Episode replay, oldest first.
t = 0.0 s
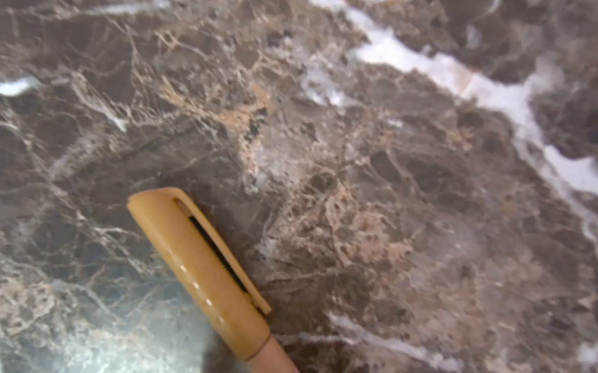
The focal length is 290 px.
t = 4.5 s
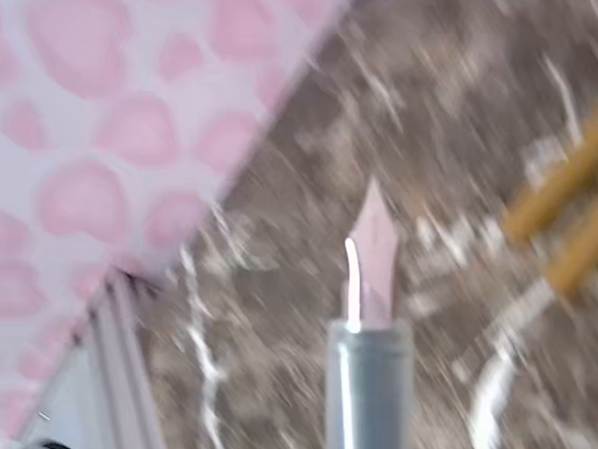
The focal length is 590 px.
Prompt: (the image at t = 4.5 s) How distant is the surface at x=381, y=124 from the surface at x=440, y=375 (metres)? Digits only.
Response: 0.153

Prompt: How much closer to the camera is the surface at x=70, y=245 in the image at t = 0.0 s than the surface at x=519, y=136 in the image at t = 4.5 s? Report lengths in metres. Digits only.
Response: 0.175

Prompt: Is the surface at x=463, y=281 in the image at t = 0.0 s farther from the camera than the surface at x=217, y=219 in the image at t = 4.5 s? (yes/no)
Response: no

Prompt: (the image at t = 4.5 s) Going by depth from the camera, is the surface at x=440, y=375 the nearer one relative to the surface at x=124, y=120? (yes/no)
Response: yes

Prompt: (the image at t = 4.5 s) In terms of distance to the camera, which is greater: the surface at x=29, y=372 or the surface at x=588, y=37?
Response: surface at x=29, y=372

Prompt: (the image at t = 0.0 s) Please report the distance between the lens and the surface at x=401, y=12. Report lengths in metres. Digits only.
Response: 0.098

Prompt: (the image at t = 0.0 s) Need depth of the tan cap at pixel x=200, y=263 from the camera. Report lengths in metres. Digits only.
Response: 0.085

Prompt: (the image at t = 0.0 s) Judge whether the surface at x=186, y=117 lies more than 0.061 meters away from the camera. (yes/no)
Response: yes

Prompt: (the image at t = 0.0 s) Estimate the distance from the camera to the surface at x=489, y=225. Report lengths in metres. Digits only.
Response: 0.097

